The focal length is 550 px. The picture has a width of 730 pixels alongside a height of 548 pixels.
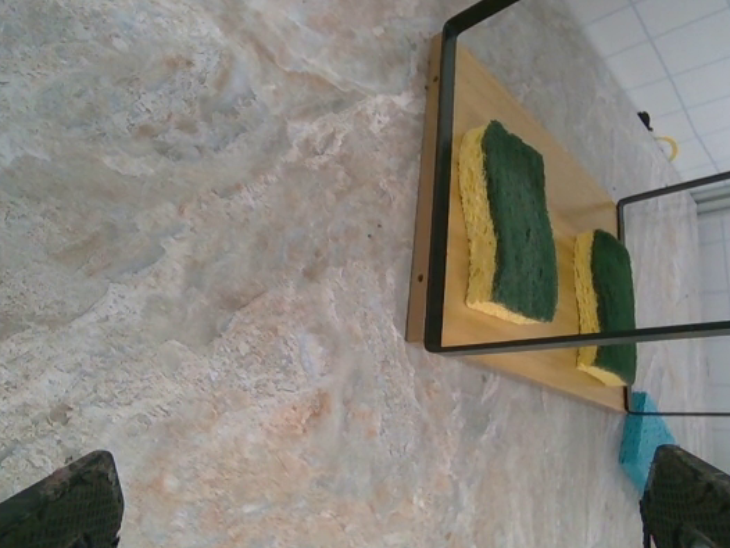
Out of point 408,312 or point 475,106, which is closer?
point 408,312

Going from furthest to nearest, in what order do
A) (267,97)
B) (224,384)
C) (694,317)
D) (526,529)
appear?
(694,317), (526,529), (267,97), (224,384)

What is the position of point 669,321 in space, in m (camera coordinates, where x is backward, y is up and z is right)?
(-0.640, -0.057, 0.365)

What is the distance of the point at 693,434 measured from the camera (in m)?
0.648

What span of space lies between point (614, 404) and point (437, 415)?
0.231 m

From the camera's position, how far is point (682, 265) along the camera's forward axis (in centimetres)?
71.9

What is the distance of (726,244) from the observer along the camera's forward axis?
851mm

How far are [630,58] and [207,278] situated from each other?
63.2 cm

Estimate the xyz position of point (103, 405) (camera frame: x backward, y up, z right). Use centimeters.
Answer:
(-17.4, -4.2, -8.4)

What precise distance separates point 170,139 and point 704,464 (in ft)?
0.634

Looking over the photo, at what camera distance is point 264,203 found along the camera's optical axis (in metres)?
0.232

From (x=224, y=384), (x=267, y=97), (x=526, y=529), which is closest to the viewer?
(x=224, y=384)

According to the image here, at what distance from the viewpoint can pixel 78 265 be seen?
0.175m

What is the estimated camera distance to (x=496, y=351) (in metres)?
0.248

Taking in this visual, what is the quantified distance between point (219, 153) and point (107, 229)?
0.187 feet

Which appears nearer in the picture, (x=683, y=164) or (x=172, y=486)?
(x=172, y=486)

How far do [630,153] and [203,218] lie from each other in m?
0.567

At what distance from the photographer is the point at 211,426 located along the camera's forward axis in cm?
19.9

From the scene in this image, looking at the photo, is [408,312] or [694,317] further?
[694,317]

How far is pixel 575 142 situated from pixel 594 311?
0.177 metres

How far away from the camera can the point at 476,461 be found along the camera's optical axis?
0.315m

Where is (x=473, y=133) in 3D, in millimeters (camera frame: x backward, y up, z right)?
(-324, 83, 65)

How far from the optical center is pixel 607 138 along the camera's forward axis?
569 millimetres
